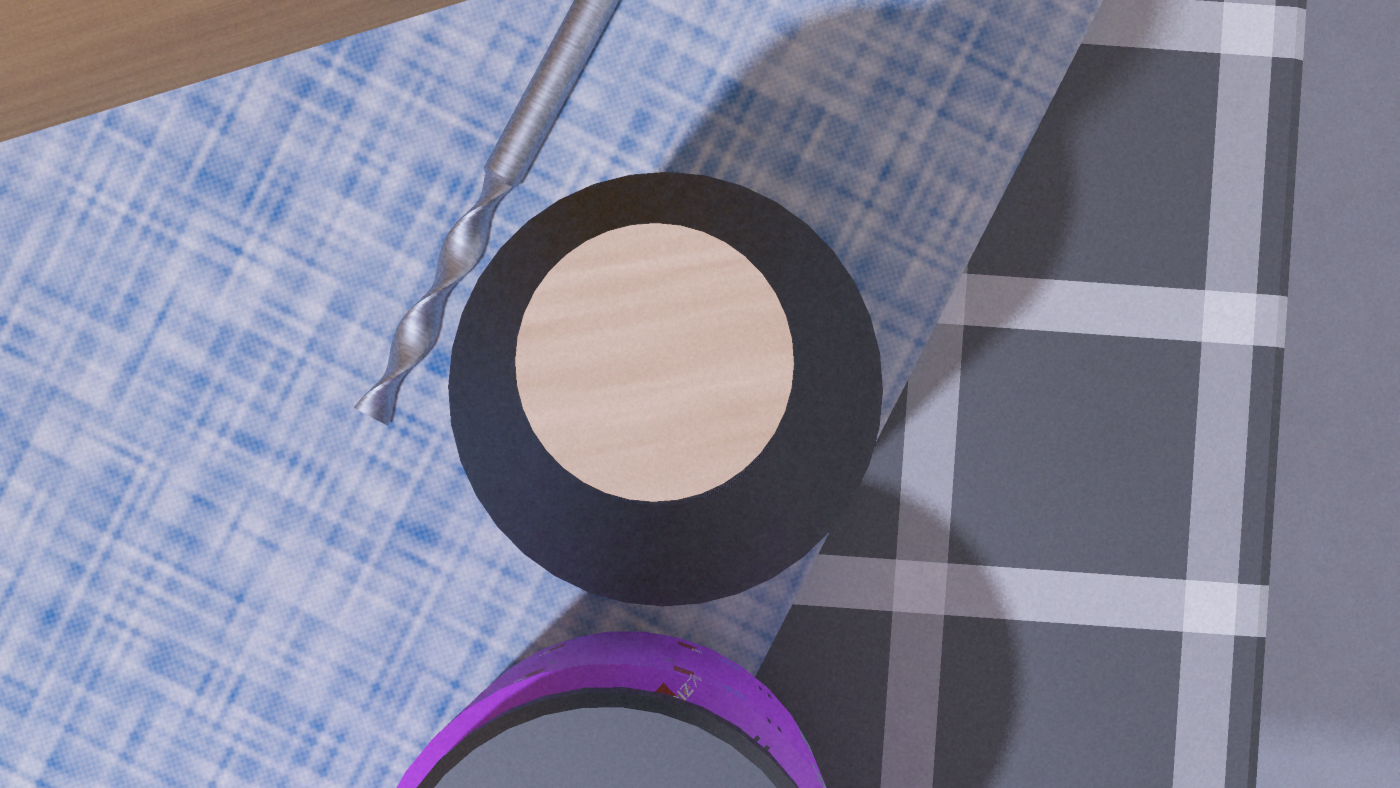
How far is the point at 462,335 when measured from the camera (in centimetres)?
42.1

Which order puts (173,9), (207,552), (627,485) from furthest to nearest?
(207,552)
(173,9)
(627,485)

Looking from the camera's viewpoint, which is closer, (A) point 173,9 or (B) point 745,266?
(B) point 745,266

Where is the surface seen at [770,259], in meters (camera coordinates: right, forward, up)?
(0.009, 0.400, 0.018)

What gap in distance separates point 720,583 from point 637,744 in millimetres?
31

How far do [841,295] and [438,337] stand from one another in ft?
0.529

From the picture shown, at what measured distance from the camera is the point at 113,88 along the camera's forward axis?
0.545 metres

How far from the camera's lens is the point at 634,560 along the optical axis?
0.406 metres

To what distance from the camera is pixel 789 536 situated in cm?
41.3

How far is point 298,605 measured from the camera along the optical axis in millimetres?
561

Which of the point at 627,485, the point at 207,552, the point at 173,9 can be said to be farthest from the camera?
the point at 207,552

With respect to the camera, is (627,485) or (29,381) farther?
(29,381)

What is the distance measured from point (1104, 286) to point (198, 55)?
16.9cm

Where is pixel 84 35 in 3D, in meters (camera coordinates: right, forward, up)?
(-0.098, 0.492, 0.057)

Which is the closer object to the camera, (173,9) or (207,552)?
(173,9)

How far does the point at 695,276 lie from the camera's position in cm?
33.2

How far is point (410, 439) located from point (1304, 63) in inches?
40.08

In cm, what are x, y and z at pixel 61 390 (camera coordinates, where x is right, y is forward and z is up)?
(-11.7, 56.3, 0.1)

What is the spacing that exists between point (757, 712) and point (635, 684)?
0.019 metres

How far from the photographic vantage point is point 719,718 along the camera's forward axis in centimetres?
44.2

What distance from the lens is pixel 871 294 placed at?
56.3 cm

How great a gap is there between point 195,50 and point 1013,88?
148mm

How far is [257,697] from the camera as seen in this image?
561 millimetres
